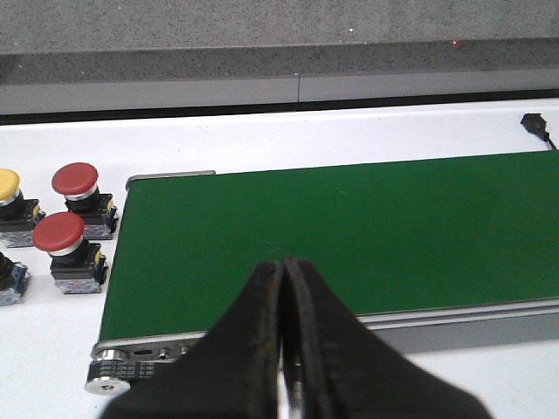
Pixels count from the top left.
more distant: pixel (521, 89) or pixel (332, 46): pixel (521, 89)
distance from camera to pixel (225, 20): 536 mm
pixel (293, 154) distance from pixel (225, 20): 190 mm
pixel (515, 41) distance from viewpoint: 511 mm
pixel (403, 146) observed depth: 520 mm
